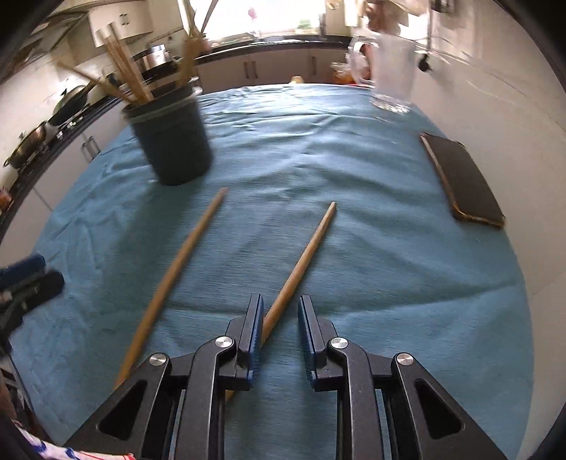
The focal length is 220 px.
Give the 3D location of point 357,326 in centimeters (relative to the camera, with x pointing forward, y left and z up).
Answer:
(11.7, -4.7, -4.9)

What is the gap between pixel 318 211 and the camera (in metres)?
0.171

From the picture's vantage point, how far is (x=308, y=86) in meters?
0.378

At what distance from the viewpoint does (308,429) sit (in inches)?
3.33

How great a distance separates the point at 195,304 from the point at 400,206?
181 millimetres

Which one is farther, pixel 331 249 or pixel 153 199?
pixel 153 199

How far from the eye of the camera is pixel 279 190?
0.188 meters

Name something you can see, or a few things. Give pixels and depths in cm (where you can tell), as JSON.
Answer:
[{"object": "dark holder", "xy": [173, 141], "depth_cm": 17.1}, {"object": "black phone", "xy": [463, 180]}, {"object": "glass jug", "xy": [392, 78]}, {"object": "blue cloth", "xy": [353, 269], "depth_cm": 13.9}]

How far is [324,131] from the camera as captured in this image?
0.246 metres

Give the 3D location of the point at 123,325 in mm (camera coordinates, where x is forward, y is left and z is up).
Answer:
(127, 120, -62)

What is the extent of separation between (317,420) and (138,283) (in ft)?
0.526

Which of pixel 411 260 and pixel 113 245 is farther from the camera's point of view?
pixel 113 245

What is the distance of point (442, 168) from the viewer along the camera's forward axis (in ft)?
0.603

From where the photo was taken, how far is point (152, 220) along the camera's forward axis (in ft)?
0.612

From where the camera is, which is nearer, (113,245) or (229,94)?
(113,245)

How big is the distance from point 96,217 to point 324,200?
10.77 inches

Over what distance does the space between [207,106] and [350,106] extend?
280 millimetres

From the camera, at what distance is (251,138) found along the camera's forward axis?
0.818ft
